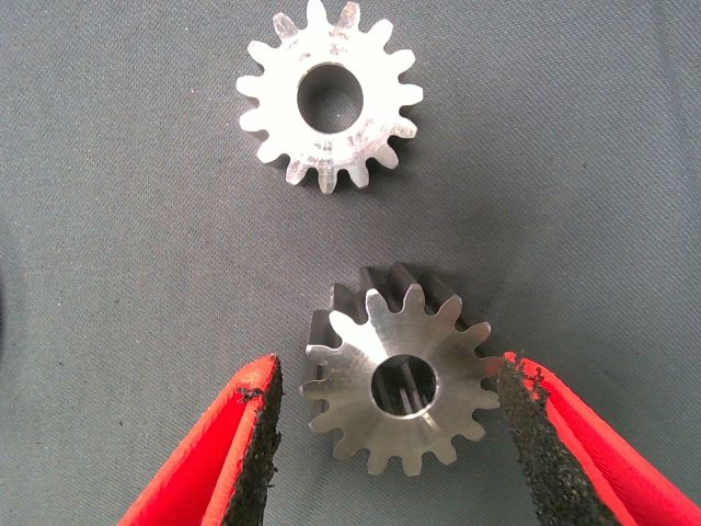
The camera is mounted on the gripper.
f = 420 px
Query: Which of these is closer to the viewer: the spot at (294, 202) or the spot at (524, 364)?
Result: the spot at (524, 364)
Query: What's the range from the camera to the spot at (397, 271)? Round it. Don't use digits.
Result: twelve centimetres
Query: Tell me which of the spot at (147, 53) and the spot at (213, 431) is more distant from the lens.
Result: the spot at (147, 53)
Query: the depth at the spot at (559, 334)? Round it. Don't use digits.
Result: fourteen centimetres
